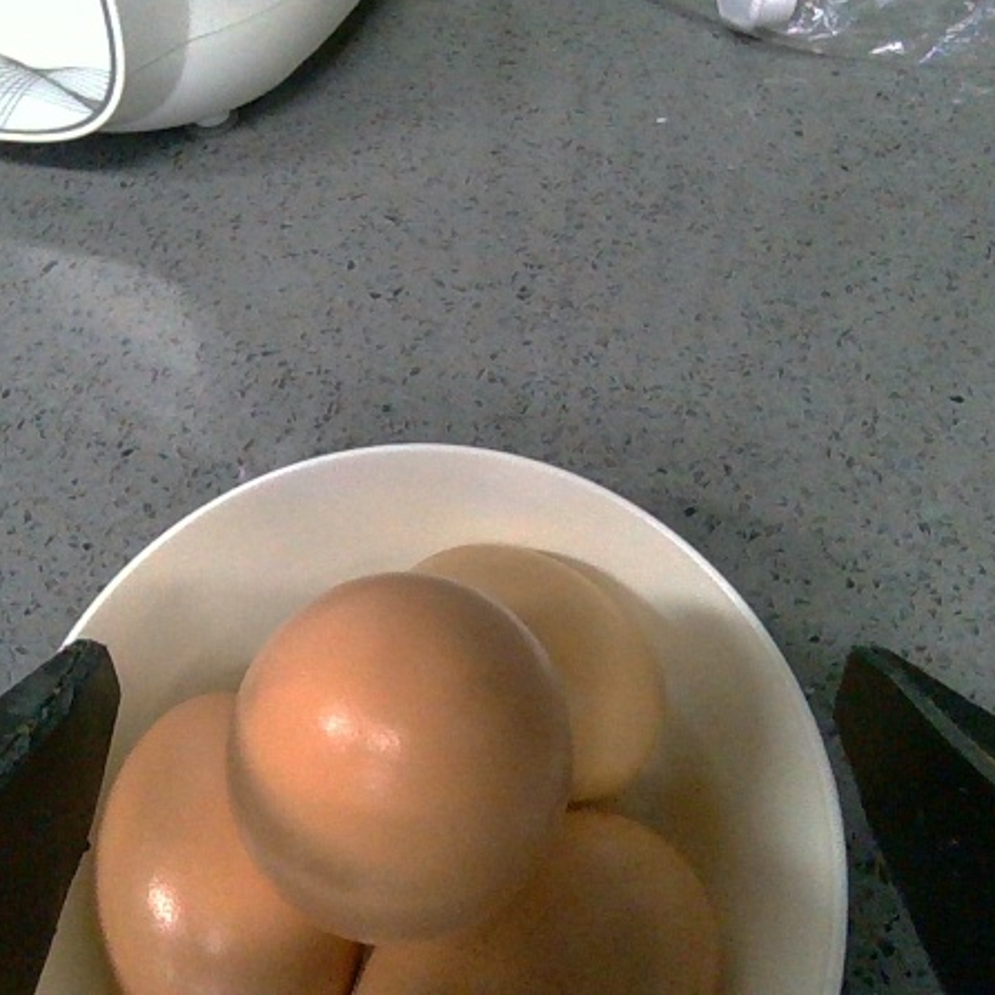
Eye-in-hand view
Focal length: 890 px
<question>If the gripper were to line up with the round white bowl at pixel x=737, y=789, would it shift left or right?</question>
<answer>Right.</answer>
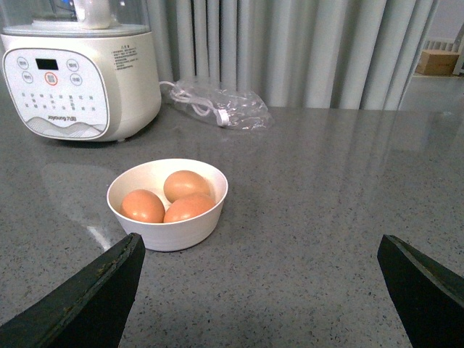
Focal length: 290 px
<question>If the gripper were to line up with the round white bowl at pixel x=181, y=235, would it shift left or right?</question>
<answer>Left.</answer>
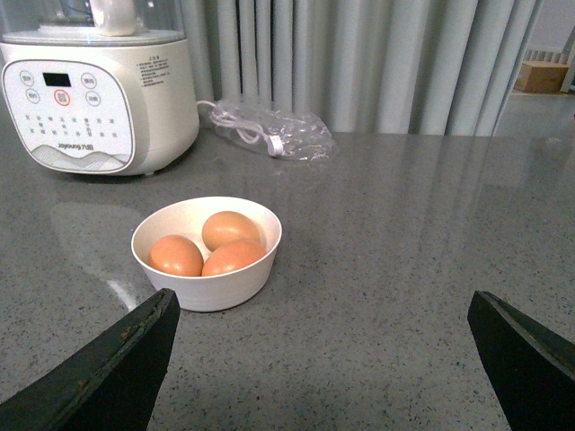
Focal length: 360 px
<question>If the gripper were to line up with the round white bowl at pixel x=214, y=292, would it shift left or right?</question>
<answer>Left.</answer>
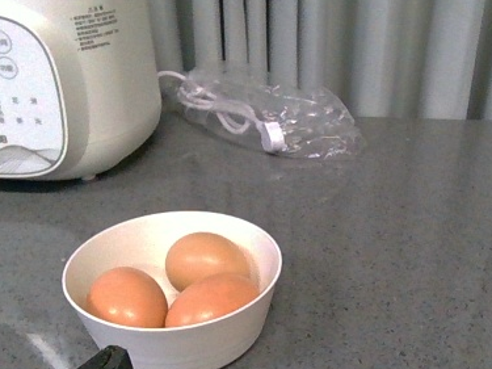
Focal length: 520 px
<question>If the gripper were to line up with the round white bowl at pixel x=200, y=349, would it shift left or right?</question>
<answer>Left.</answer>
